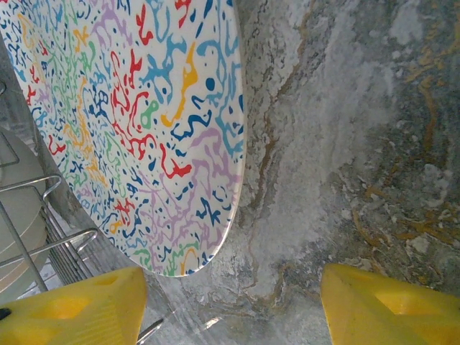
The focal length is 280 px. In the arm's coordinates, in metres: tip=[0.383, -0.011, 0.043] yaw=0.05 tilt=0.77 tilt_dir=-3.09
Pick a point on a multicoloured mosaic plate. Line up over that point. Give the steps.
Multicoloured mosaic plate: pixel (131, 84)
Spot straight below the gripper: (282, 239)
Offset right in the picture ≈ -0.085 m
Offset up in the picture ≈ 0.054 m
Picture right, in the arm's axes = (cos(yaw), sin(yaw)) = (cos(0.05), sin(0.05)) = (0.999, 0.050)
Picture up, in the arm's axes = (-sin(yaw), cos(yaw)) = (-0.050, 0.999)
Move = offset right × picture right + offset up × picture up = -0.085 × (0.999, 0.050) + 0.054 × (-0.050, 0.999) = (-0.088, 0.050) m
Goal = tip + move = (0.383, -0.011) + (-0.088, 0.050) = (0.295, 0.039) m
Length of the move = √((-0.088)² + 0.050²) = 0.101 m
Already lined up (within 0.02 m)? 0.101 ≥ 0.02, so no
